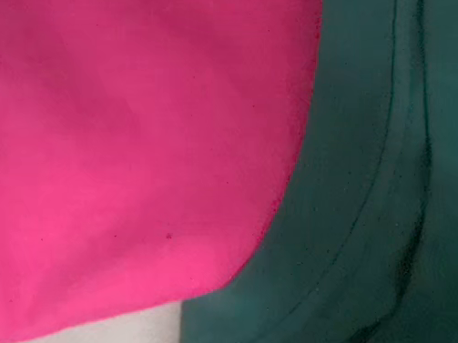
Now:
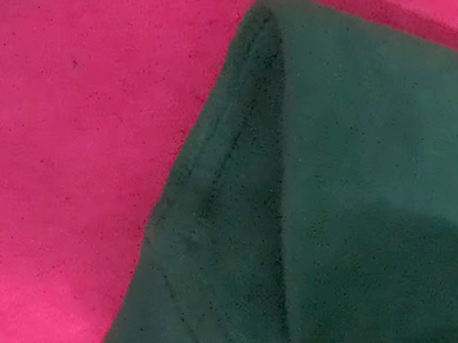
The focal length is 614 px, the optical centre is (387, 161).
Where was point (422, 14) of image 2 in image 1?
out of view
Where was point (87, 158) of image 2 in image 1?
out of view
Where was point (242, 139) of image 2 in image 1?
out of view
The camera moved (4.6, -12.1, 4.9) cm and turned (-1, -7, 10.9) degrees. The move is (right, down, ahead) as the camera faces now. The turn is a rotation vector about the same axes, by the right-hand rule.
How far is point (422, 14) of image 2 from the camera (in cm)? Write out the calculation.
In image 1: out of view, so can't triangulate
Depth by eye: about 14.6 cm
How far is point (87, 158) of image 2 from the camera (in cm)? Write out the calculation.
In image 1: out of view, so can't triangulate
Depth by eye: about 14.1 cm
